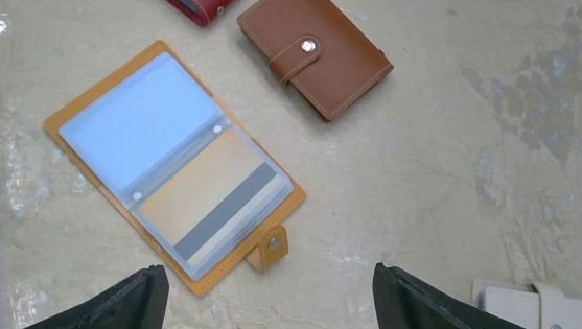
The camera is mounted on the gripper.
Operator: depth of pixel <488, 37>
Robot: Maybe 16.0 inches.
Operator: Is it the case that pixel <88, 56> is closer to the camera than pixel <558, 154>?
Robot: Yes.
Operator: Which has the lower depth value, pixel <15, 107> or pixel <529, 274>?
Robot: pixel <15, 107>
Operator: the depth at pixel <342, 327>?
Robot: I'd say 12.2 inches.
